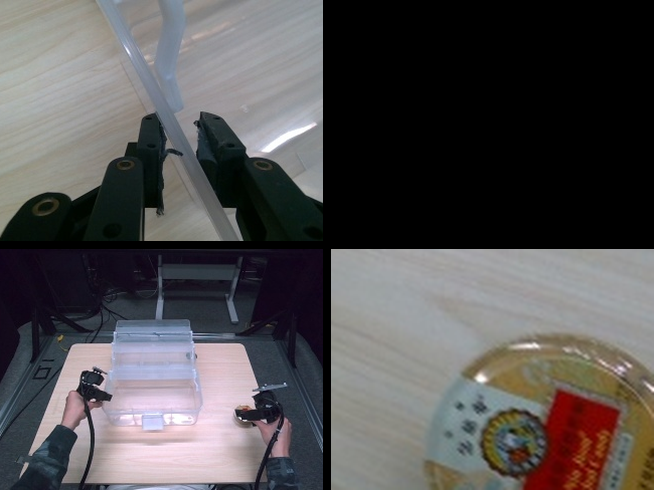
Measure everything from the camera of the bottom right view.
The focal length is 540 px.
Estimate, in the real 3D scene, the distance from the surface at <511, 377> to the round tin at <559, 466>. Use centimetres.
~2.7cm

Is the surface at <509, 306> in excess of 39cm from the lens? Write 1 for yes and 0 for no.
0

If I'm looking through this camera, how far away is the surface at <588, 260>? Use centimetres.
~18.7cm

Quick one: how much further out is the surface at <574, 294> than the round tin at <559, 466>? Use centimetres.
~4.3cm

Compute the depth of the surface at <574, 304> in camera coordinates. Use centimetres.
~18.2cm

